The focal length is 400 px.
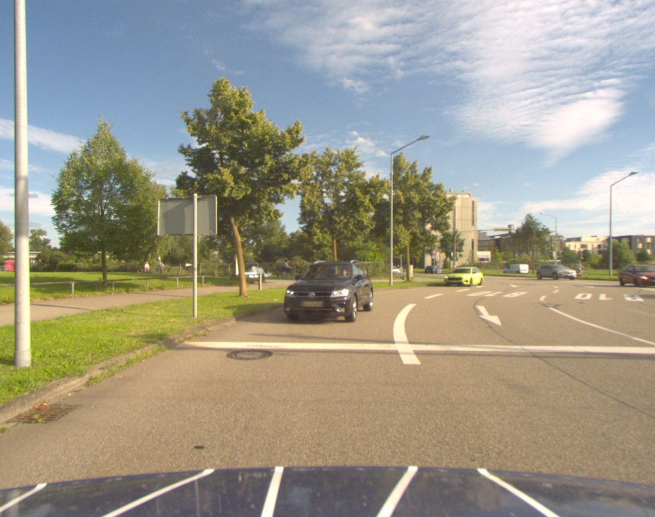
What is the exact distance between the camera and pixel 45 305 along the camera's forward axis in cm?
1317

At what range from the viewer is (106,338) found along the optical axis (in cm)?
795

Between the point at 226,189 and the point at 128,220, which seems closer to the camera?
the point at 226,189

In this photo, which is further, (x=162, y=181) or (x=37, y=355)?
(x=162, y=181)

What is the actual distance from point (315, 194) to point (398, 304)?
1004cm

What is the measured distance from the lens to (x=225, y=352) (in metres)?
7.25

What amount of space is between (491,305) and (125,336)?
12850mm

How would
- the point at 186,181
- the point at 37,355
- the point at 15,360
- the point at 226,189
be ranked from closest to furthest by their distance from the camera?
the point at 15,360, the point at 37,355, the point at 226,189, the point at 186,181

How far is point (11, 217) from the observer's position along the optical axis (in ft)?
16.5

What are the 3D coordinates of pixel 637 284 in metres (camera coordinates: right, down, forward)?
(19.98, 1.77, 28.68)

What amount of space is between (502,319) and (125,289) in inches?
677

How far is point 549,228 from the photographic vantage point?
73279 millimetres

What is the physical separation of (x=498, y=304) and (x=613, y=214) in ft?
119

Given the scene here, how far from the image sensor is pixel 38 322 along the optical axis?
9.96 metres

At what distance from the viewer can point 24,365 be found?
5.12 metres

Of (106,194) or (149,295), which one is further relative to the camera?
(106,194)

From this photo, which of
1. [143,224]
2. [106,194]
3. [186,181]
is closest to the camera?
[186,181]

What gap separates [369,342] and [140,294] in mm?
14023

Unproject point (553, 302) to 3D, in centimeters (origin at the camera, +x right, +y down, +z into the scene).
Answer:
(882, 176, 1702)

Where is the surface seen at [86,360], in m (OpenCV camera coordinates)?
(-3.99, 1.67, 6.00)

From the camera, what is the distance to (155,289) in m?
20.1

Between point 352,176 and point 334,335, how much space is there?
1765 centimetres

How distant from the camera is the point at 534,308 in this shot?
14673 millimetres
